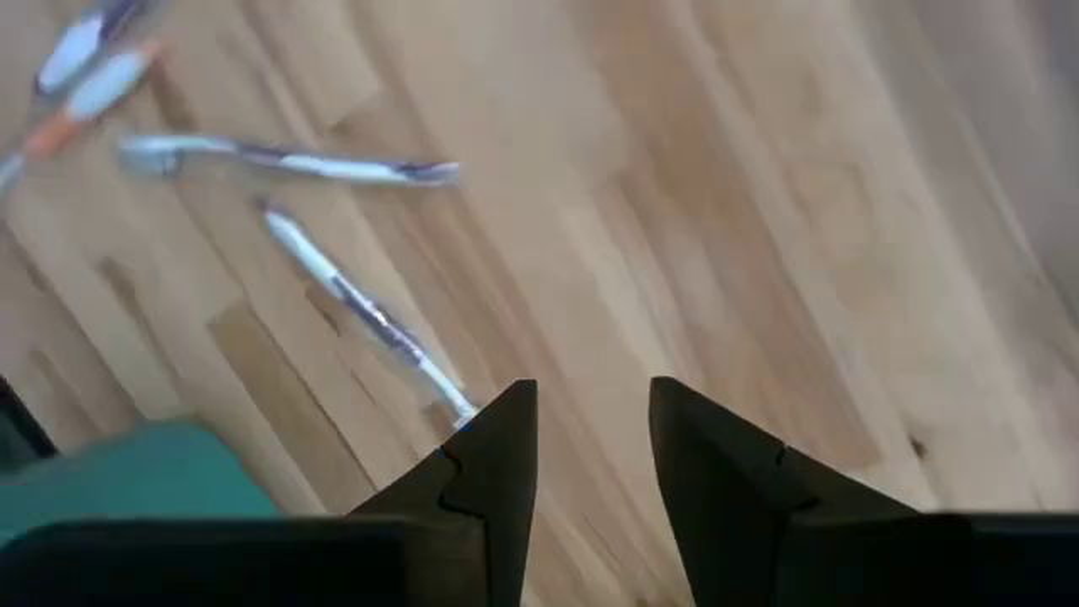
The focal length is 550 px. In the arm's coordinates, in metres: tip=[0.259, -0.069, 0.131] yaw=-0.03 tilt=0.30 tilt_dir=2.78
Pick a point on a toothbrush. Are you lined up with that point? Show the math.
Toothbrush: pixel (152, 152)
Spot straight below the gripper: (666, 267)
Gap right in the picture ~ -0.270 m
Gap up in the picture ~ 0.048 m
Picture right, in the arm's axes = (cos(yaw), sin(yaw)) = (cos(-0.03), sin(-0.03)) = (1.000, -0.030)
Picture up, in the arm's axes = (-sin(yaw), cos(yaw)) = (0.030, 1.000)
Move = gap right * picture right + gap up * picture up = -0.270 * (1.000, -0.030) + 0.048 * (0.030, 1.000) = (-0.269, 0.056) m
New position = tip + move = (0.259, -0.069) + (-0.269, 0.056) = (-0.010, -0.013) m
Length of the move = sqrt((-0.269)**2 + 0.056**2) = 0.275 m
Lined up (within 0.02 m)? 0.275 >= 0.02, so no
